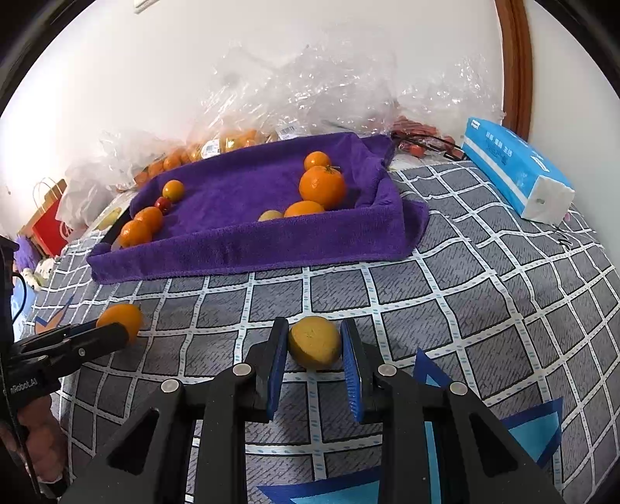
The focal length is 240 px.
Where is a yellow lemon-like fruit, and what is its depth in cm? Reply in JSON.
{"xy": [315, 341], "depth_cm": 10.5}
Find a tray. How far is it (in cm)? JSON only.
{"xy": [248, 248], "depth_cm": 17.2}
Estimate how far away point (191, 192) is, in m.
0.31
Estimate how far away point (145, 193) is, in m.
0.29
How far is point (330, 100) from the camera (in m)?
0.30
